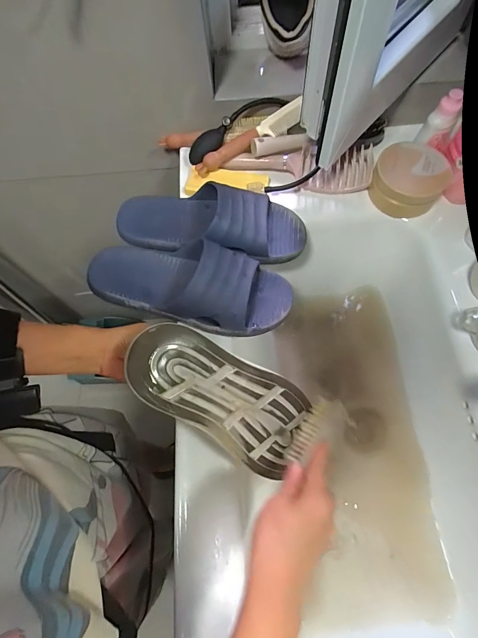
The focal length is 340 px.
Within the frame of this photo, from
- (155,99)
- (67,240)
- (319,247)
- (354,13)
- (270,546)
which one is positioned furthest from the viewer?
(67,240)

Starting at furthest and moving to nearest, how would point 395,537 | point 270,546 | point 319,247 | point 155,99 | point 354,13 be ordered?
point 155,99 → point 319,247 → point 395,537 → point 354,13 → point 270,546

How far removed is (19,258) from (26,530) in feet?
3.044

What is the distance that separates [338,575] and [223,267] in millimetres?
443

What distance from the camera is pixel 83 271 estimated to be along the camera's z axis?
3.489ft

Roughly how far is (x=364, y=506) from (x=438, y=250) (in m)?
0.405

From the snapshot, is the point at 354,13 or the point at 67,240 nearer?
the point at 354,13

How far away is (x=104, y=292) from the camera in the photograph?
1.509ft

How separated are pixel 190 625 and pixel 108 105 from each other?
2.701 feet

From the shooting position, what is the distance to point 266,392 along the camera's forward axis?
0.384 m

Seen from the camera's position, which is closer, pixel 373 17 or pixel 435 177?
pixel 373 17

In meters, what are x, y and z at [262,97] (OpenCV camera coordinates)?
(0.038, -0.364, 0.556)

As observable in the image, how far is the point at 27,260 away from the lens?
984mm

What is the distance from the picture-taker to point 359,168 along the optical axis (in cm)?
56.4

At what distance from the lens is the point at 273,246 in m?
0.506

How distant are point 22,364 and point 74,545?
17.7 cm

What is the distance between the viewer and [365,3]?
306mm

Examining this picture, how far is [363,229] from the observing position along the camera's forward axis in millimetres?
556

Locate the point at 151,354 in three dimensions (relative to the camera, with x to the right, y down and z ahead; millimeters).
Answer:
(-85, 35, 332)

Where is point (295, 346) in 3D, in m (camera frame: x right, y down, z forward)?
(0.098, 0.047, 0.582)

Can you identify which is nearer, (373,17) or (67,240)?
(373,17)

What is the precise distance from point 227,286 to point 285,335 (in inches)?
7.38

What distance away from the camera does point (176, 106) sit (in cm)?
67.7
